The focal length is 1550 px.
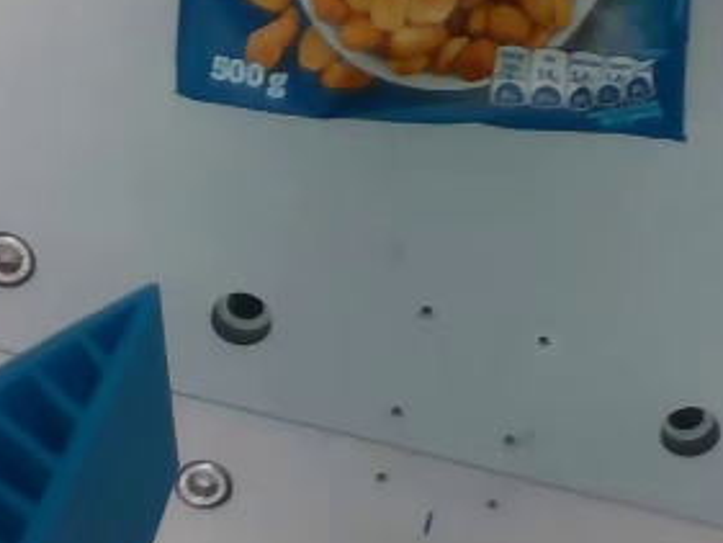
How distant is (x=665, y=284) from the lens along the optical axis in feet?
1.484

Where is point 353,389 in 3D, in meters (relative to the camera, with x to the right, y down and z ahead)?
(-0.002, 0.036, 0.475)

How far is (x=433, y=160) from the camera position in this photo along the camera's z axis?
0.440 metres

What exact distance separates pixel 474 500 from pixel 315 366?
0.224ft

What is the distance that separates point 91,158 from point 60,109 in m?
0.016

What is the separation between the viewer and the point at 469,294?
1.504 feet

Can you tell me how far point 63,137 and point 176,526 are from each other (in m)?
0.134

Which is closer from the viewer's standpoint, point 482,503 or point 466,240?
point 466,240

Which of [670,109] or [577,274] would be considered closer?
[670,109]

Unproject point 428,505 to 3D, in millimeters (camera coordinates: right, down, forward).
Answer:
(21, 74, 492)

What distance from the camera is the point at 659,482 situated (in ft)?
1.585

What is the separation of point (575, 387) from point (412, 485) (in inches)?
2.40

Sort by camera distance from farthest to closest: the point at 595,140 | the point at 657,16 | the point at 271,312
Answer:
the point at 271,312
the point at 595,140
the point at 657,16

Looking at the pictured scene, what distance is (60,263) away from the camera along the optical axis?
464 millimetres

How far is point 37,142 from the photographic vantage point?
1.467 feet

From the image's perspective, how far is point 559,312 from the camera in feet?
1.506

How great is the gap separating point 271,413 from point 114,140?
9.8cm

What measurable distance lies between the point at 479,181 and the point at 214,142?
76 millimetres

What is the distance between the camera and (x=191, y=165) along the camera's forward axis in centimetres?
44.7

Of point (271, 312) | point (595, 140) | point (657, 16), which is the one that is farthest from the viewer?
point (271, 312)

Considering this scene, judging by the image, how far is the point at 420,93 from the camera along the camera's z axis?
0.405 metres

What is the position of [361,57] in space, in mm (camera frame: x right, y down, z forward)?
(0, -56, 405)
